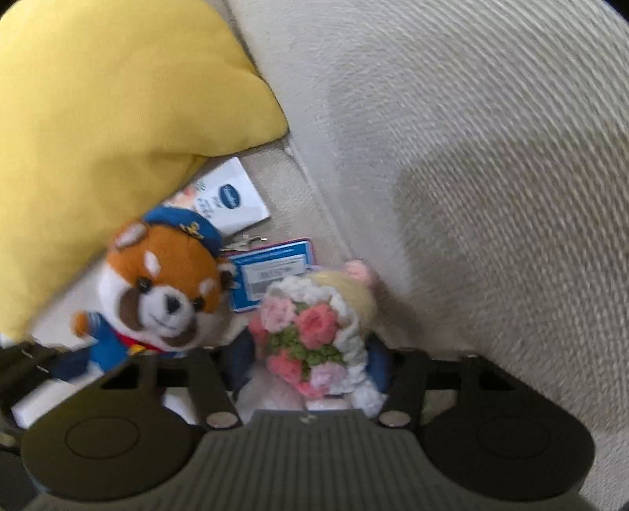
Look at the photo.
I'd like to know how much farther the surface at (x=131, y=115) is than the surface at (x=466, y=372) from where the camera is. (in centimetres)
6.3 centimeters
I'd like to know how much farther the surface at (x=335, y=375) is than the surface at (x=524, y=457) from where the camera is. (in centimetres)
7.4 centimeters
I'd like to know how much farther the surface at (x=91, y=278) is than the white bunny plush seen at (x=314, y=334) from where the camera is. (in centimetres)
9.0 centimeters
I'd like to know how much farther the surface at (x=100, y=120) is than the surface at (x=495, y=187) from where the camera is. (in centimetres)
6.8 centimeters
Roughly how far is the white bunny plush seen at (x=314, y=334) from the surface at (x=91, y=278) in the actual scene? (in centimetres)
21.0 centimeters
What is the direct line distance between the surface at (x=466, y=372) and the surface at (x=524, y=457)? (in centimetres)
3.9 centimeters
